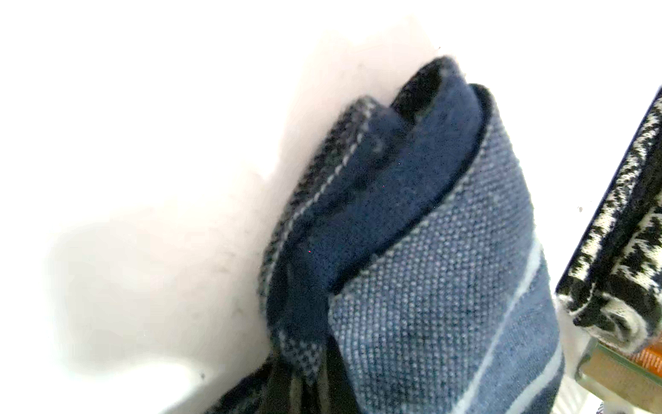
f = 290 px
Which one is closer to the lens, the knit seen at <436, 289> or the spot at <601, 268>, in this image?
The knit seen at <436, 289>
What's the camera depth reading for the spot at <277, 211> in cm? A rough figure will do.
9 cm
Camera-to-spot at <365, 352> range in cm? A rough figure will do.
8 cm
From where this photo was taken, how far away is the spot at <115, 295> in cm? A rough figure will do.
7 cm
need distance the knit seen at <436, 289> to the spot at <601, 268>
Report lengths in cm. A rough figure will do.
26 cm
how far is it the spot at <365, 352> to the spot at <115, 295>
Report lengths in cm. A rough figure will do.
7 cm
